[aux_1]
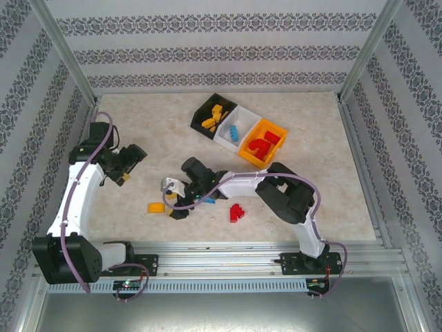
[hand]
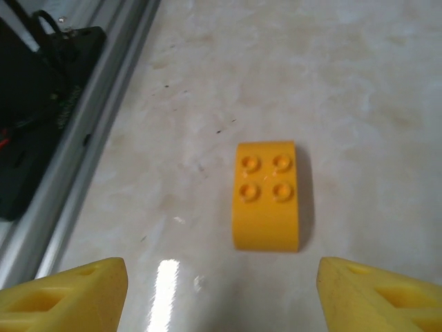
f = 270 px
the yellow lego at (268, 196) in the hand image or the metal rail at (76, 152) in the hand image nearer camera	The yellow lego
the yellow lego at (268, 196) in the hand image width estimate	3.2 centimeters
